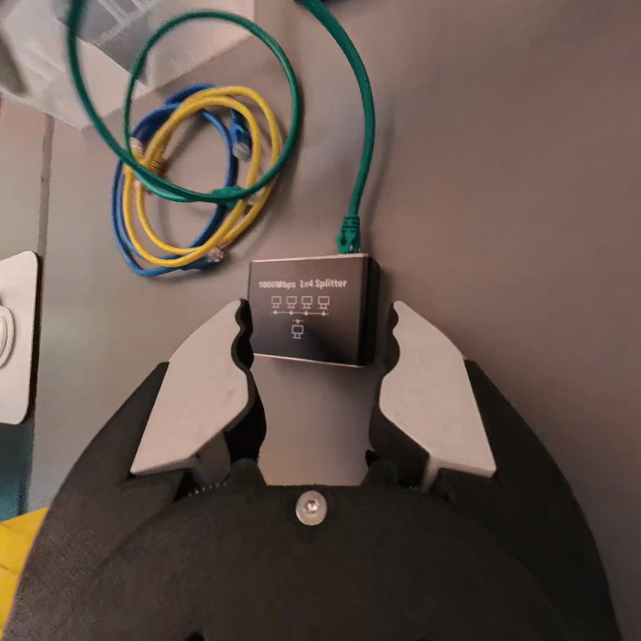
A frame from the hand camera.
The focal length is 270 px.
For the spot at pixel (394,418) and the spot at pixel (101,6), which is farther from the camera? Comparing the spot at pixel (394,418) with the spot at pixel (101,6), the object at greater depth is the spot at pixel (101,6).
What's the depth to the spot at pixel (226,149)? The z-distance from the camera to the spot at pixel (226,149) is 23.5 cm.
which is deeper the spot at pixel (15,366) or the spot at pixel (343,188) Of the spot at pixel (15,366) and the spot at pixel (343,188), the camera is farther from the spot at pixel (15,366).
Please estimate how far the spot at pixel (158,199) lies from the spot at pixel (394,418). A straight line from the spot at pixel (158,199) to the spot at pixel (394,418) would be 30.5 cm long.
Find the real distance, not the image one, between the spot at pixel (343,188) and the spot at pixel (399,111). The spot at pixel (343,188) and the spot at pixel (399,111) sit about 5.8 cm from each other.
